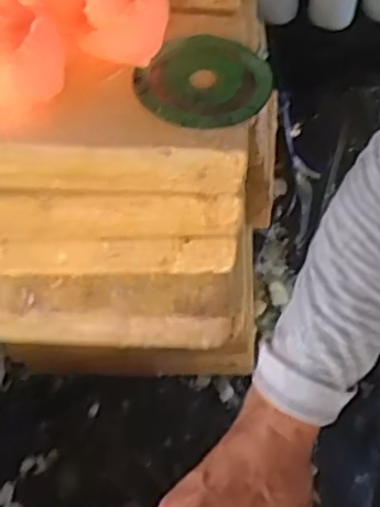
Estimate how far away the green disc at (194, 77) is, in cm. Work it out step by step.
Opposite edges: (133, 82), (273, 82)
Actual size ≈ 9.7 cm
Size in the image = 273 − 133 = 140 px
Focal length ≈ 660 px
Distance from the camera = focal length × actual size ÷ size in the image = 660 × 9.7 ÷ 140 = 45.7 cm
